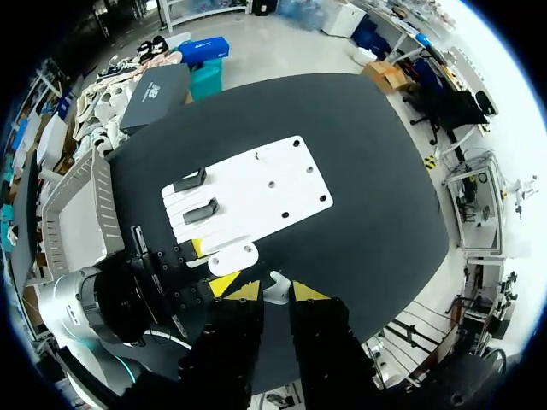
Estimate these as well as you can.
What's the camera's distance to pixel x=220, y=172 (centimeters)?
31.4 centimeters
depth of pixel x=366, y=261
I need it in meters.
0.348 meters
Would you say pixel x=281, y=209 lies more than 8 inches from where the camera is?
yes
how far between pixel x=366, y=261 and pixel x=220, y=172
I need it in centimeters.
34.9 centimeters
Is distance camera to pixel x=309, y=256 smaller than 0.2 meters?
no
